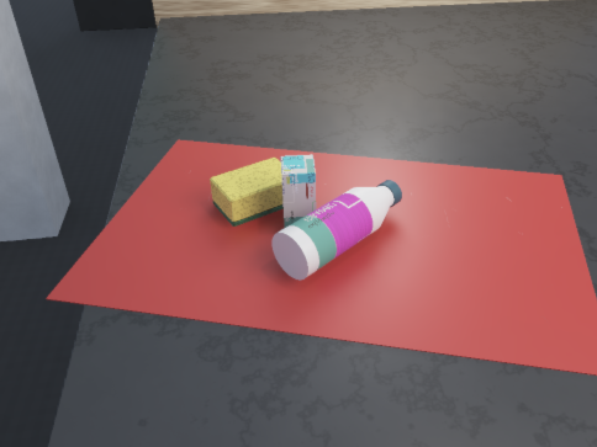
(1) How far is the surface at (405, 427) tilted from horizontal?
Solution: approximately 0 degrees
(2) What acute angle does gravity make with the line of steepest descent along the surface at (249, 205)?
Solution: approximately 0 degrees
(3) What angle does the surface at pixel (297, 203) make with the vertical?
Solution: approximately 0 degrees
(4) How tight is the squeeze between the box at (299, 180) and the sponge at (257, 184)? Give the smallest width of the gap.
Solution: approximately 0.009 m
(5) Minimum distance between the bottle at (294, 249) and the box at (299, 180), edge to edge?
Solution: approximately 0.006 m
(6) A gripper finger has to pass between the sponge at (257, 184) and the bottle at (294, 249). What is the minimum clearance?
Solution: approximately 0.062 m
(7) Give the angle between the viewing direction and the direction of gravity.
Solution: approximately 53 degrees
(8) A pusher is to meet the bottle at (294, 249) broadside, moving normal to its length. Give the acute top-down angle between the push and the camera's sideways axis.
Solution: approximately 48 degrees
